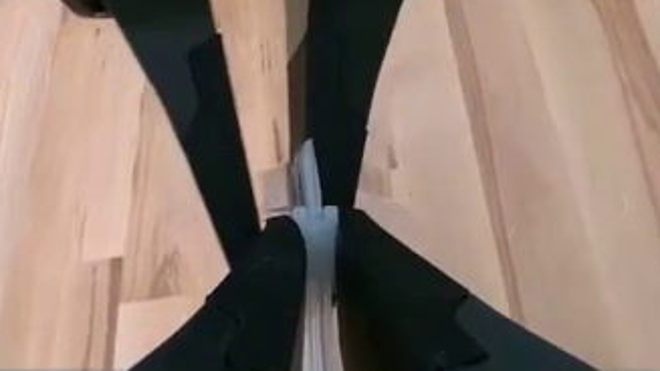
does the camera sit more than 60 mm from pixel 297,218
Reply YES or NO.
YES
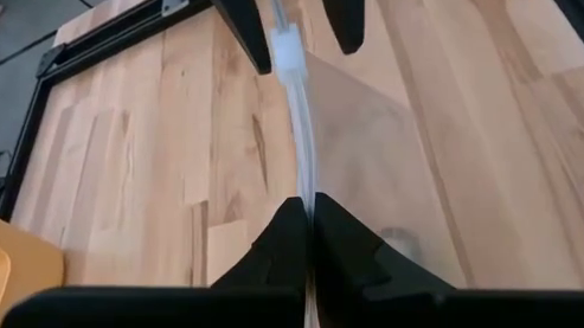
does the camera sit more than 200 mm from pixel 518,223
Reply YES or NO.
YES
